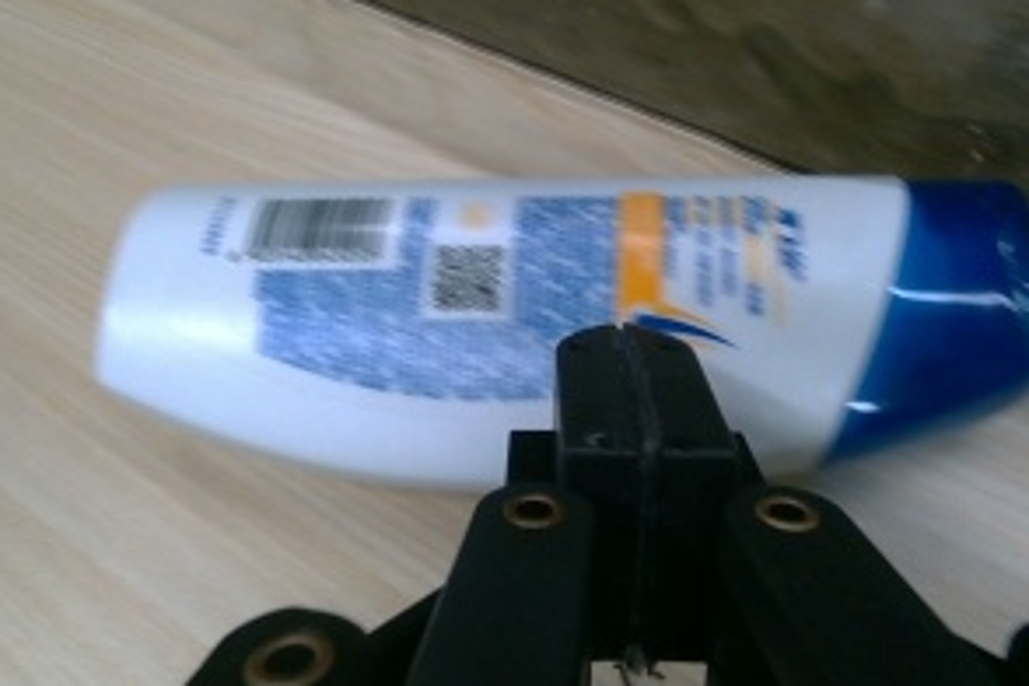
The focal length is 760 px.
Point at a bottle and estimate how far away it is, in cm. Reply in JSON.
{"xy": [337, 316], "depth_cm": 13.4}
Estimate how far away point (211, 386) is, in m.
0.137
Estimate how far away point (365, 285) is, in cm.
13.5
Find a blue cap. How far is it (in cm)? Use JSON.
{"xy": [967, 341], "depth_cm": 12.3}
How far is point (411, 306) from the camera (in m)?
0.133
